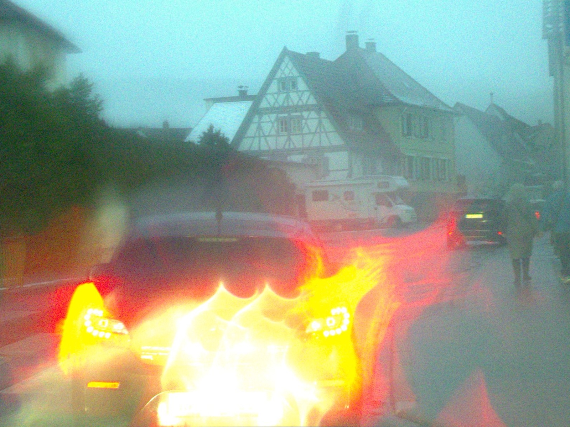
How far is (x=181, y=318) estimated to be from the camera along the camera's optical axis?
6.23m

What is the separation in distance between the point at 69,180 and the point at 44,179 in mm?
646

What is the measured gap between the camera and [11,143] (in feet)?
83.3

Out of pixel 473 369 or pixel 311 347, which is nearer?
pixel 311 347

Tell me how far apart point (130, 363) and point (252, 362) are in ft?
2.04

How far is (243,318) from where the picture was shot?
6.29 m

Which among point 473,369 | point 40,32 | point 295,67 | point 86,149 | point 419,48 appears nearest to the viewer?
point 419,48

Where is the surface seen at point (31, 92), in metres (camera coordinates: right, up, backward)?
(-5.52, 2.61, -26.53)

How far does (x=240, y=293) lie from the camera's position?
6337mm

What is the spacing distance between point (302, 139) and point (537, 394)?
213ft

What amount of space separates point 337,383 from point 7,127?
20.4m

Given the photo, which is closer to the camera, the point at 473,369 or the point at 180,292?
the point at 180,292

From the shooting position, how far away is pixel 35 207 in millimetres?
25705

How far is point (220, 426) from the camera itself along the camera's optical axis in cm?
617

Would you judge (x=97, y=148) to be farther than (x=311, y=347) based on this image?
Yes

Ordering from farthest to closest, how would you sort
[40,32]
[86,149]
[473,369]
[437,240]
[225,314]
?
1. [40,32]
2. [437,240]
3. [86,149]
4. [473,369]
5. [225,314]

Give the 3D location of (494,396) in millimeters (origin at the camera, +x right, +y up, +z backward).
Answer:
(1591, -1381, -9279)

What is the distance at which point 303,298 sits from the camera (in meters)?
6.33

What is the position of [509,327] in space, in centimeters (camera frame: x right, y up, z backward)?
(259, -131, -1410)

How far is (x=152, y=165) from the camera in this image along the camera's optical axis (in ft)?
102

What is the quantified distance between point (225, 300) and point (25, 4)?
48.7 m

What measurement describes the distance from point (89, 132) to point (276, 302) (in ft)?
70.0

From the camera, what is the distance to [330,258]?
636 cm
